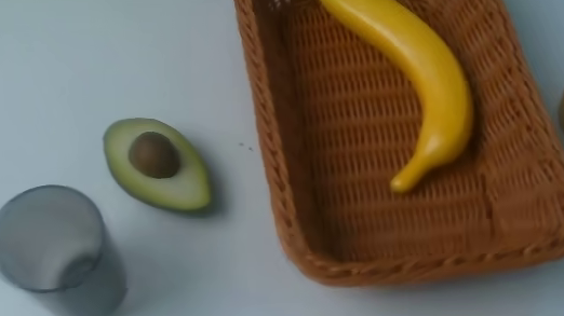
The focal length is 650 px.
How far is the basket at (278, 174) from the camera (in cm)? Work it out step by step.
Actual size ≈ 19.4 cm
Opposite edges: (257, 128), (532, 78)
Size in the image = √((532 - 257)² + (128 - 78)²) = 280 px
Distance from the camera = focal length × actual size / size in the image = 650 × 19.4 / 280 = 45.0 cm
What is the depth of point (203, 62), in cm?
56.4
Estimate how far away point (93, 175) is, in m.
0.522
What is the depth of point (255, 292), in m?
0.479
